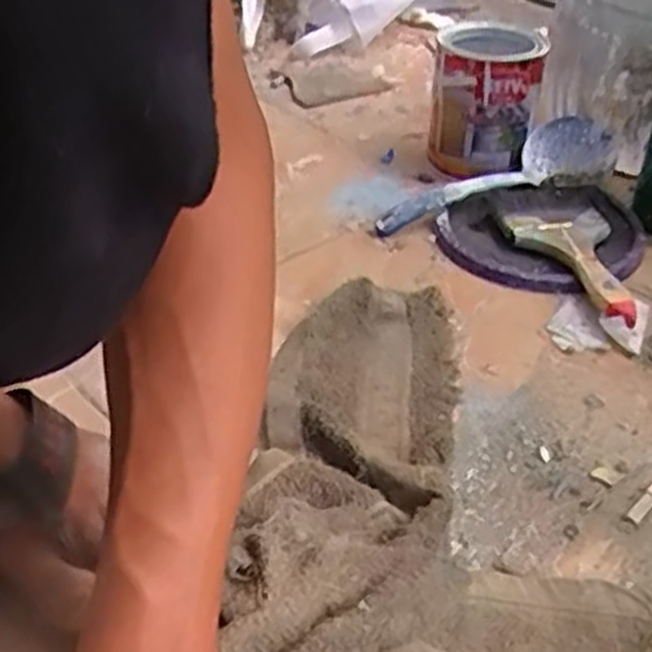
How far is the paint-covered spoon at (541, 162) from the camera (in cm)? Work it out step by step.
Edge pixels: (375, 222), (616, 156)
True span parallel to the image plane: about 22.9 cm
Span in pixels = sqrt((616 - 375)^2 + (222 - 156)^2) = 250 px
Focal length: about 860 px
Distance = focal length * true span / span in pixels = 860 * 22.9 / 250 = 78.8 cm
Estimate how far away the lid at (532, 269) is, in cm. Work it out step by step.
Edge pixels: (435, 239), (645, 239)
True span parallel to the image plane: about 18.4 cm
Span in pixels = 645 - 435 = 210 px
Distance = focal length * true span / span in pixels = 860 * 18.4 / 210 = 75.4 cm
